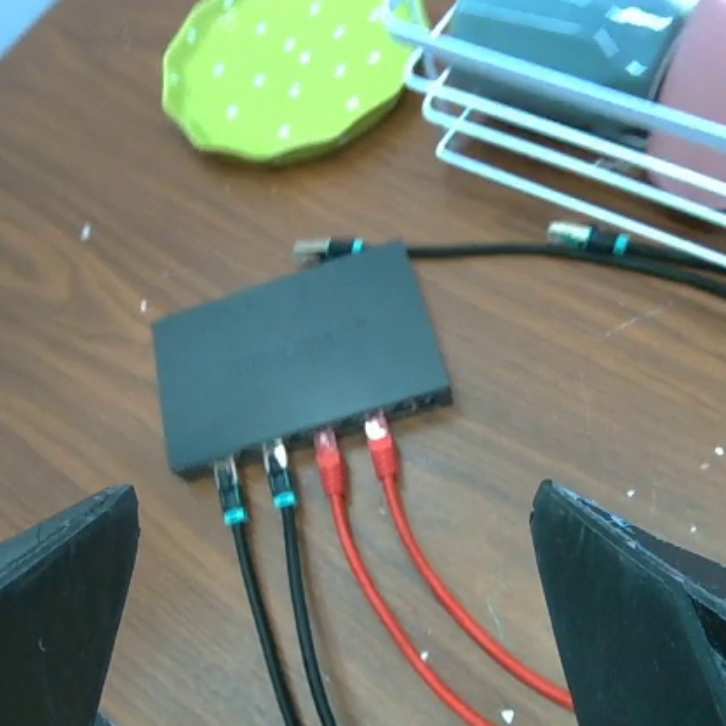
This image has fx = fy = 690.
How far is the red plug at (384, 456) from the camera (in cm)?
36.5
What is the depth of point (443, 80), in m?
0.395
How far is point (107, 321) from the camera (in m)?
0.453
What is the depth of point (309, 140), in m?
0.447
